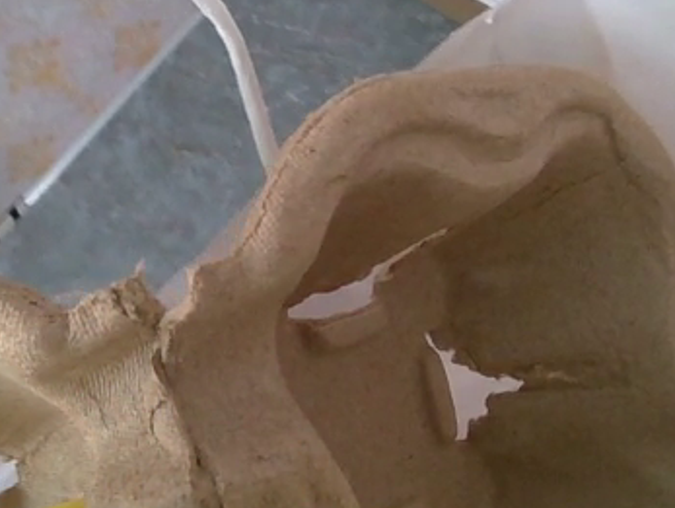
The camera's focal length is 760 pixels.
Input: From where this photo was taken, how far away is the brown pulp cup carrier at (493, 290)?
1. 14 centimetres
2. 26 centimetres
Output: 1
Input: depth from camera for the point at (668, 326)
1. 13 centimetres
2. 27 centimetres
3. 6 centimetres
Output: 1
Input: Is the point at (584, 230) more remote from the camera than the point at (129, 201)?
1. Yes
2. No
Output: 2
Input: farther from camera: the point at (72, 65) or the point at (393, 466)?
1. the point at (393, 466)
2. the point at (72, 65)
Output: 2
